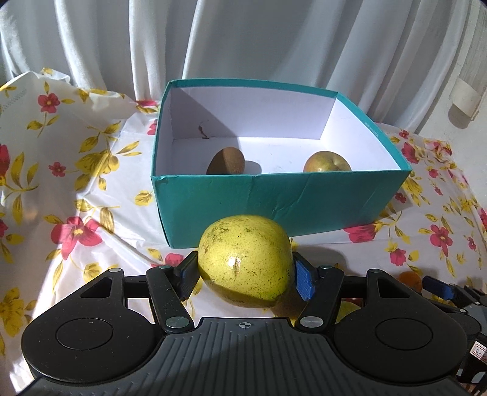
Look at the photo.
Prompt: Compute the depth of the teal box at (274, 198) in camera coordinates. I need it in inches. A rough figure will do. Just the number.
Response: 8

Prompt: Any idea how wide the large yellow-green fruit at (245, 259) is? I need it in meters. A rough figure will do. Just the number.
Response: 0.05

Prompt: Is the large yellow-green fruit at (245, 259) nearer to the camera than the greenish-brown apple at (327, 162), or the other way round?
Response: large yellow-green fruit

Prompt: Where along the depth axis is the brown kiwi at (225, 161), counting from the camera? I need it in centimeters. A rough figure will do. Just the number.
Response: 28

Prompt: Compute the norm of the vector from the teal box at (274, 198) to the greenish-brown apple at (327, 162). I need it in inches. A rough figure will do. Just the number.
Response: 5

